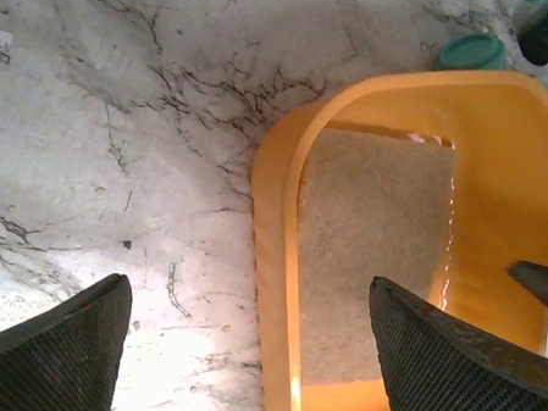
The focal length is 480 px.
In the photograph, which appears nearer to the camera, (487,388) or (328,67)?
(487,388)

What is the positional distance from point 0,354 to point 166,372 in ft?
0.597

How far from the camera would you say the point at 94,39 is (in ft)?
0.682

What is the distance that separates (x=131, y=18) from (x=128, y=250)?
0.107m

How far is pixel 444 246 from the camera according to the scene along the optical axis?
0.307 m

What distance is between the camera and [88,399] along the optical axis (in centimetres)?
10.9

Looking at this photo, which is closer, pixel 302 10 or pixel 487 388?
pixel 487 388

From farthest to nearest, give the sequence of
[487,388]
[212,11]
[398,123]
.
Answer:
[398,123] → [212,11] → [487,388]

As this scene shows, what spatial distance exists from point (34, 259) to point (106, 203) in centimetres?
4.1

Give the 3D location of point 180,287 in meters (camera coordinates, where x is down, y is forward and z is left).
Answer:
(0.043, 0.246, 0.049)

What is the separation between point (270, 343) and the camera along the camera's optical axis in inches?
9.34

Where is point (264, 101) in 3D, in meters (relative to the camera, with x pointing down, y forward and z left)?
(-0.053, 0.247, 0.005)

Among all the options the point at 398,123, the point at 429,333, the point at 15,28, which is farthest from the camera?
the point at 398,123

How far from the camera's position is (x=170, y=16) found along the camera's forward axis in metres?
0.220

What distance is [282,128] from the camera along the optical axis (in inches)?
8.35

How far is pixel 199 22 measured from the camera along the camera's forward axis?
226mm

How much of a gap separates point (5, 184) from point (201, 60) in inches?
4.16

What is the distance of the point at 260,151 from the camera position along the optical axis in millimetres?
236

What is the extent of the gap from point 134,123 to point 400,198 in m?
0.152

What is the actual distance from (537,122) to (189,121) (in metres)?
0.173

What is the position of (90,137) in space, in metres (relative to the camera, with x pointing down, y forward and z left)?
(-0.031, 0.214, 0.083)

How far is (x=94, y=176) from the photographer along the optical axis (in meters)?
0.218

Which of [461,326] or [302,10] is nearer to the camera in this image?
[461,326]
